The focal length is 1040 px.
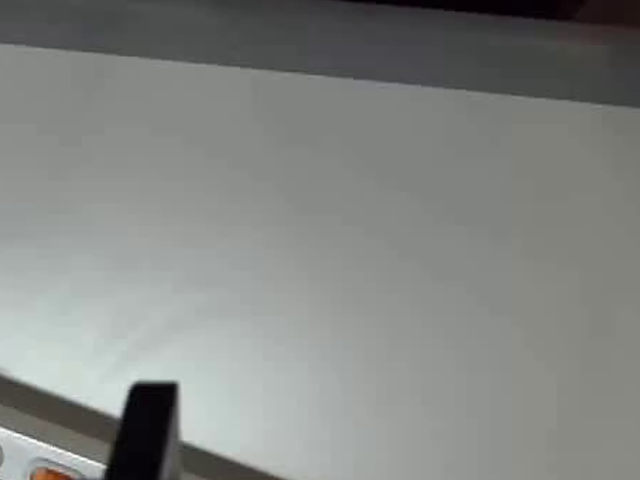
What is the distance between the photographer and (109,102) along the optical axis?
477 millimetres

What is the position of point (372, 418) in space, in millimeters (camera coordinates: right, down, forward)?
(24, 83, 478)

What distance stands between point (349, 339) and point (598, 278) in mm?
114

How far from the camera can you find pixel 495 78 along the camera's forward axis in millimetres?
464

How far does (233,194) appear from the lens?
0.48 metres

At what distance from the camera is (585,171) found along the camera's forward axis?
0.46m

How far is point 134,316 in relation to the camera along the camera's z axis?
1.585 ft

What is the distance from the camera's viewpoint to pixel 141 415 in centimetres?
14.2

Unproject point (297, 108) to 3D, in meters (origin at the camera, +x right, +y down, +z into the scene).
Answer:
(-0.011, -0.059, 0.471)

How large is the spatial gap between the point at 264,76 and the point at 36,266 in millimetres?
140

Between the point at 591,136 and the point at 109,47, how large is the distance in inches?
8.61

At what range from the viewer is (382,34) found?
46.7 cm

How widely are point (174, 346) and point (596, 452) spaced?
0.20 metres

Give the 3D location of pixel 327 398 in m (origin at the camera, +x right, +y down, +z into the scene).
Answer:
(0.003, 0.074, 0.479)

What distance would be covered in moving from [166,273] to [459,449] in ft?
0.52

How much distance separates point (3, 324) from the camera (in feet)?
1.60

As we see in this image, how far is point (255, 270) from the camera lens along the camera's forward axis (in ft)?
1.57

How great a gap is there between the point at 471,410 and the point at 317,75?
0.548ft
